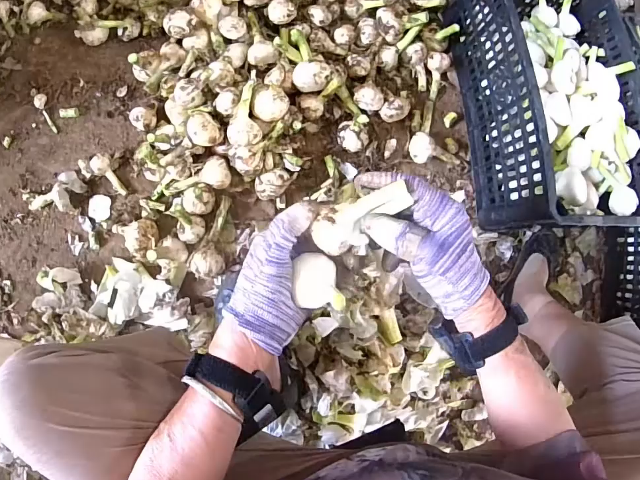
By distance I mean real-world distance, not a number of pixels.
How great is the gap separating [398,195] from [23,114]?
740 millimetres

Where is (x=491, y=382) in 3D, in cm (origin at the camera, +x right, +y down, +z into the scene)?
(15.3, 11.8, 31.4)

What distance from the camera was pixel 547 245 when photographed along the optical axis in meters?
0.68

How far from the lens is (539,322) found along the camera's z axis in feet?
1.84

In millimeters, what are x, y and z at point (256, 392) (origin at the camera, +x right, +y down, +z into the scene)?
(-50, 125, 315)

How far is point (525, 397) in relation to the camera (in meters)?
0.30

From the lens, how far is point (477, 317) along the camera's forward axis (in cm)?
31.5

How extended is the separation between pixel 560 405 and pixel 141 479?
0.36 meters

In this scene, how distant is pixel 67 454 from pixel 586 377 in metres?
0.57

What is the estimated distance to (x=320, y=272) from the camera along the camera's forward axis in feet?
1.11

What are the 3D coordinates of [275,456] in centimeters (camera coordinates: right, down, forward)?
(-3.8, 21.4, 36.1)

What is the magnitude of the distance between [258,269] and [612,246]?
78.6cm

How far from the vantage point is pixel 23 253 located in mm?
615

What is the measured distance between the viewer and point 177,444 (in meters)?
0.27

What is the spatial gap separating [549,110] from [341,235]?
493 mm

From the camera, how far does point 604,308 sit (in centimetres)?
71.2

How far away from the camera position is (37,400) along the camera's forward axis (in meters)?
0.25

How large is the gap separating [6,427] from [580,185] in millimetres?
785
